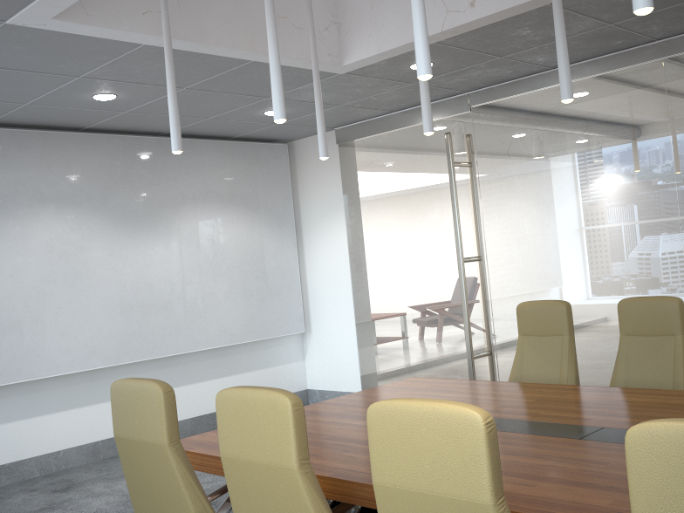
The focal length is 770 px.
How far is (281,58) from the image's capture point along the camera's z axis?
6093 mm

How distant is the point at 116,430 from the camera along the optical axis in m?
3.46

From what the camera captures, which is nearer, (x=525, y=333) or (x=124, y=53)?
(x=124, y=53)

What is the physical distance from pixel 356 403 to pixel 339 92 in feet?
11.8

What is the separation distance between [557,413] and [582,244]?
11.5 ft

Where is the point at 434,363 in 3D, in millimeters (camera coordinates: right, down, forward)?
(1036, 1205, 8803)

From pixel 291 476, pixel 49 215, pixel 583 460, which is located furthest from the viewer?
pixel 49 215

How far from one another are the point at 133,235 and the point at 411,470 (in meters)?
6.62

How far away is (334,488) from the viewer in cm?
340

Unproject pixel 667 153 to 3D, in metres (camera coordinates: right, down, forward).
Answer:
(2.86, -0.91, 6.88)

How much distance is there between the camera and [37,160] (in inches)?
300

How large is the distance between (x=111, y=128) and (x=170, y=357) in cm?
265

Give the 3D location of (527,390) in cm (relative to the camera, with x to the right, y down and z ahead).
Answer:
(119, 86, 506)

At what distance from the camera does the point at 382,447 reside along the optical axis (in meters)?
2.35

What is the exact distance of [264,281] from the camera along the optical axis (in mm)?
9658

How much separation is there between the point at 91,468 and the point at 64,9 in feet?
16.2

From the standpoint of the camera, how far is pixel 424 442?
224 centimetres

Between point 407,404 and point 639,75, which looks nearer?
point 407,404

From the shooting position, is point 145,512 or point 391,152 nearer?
point 145,512

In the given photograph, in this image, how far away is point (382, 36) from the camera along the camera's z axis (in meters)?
6.23

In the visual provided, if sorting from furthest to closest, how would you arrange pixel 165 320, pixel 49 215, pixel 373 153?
pixel 373 153
pixel 165 320
pixel 49 215

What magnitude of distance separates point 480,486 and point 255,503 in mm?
1065

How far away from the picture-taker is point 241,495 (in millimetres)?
2916
